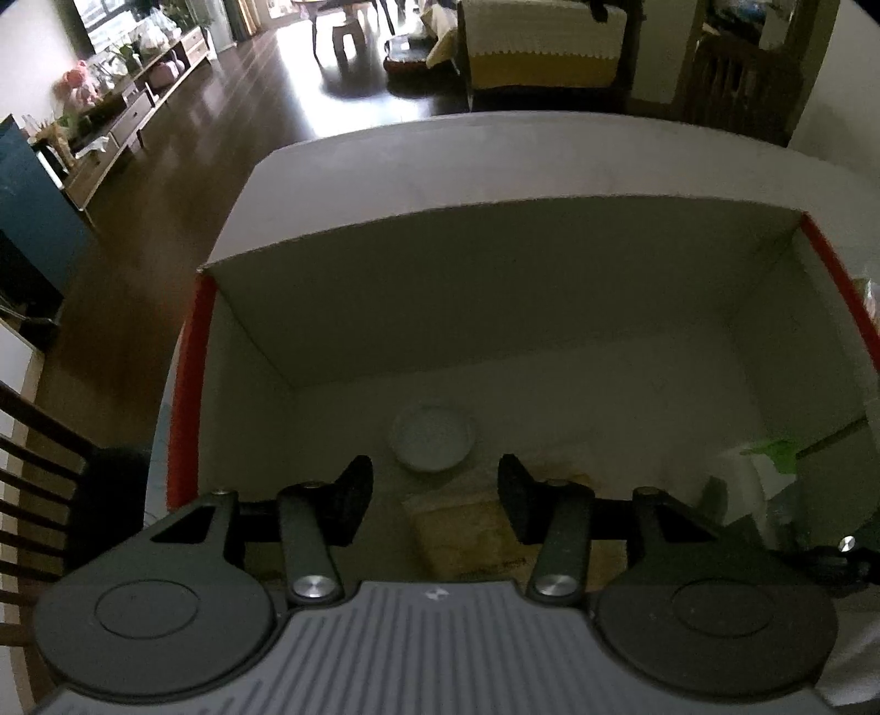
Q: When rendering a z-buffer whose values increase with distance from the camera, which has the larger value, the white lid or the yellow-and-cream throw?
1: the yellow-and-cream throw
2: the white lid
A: 1: the yellow-and-cream throw
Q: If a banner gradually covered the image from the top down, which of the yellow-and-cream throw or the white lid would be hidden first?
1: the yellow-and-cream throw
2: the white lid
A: 1: the yellow-and-cream throw
